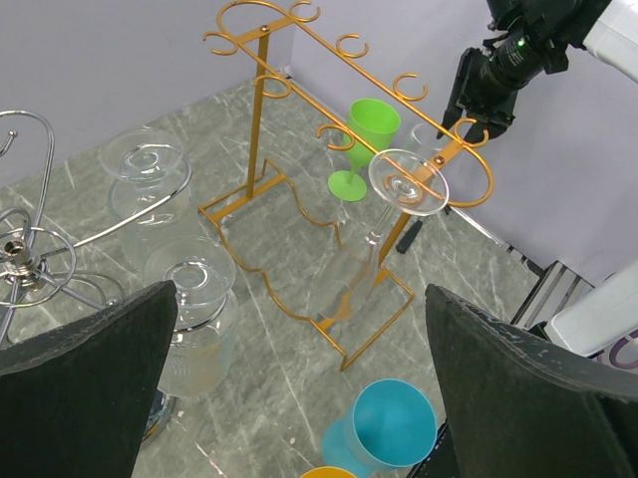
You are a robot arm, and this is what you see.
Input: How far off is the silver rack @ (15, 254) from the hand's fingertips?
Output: Something like 0.196m.
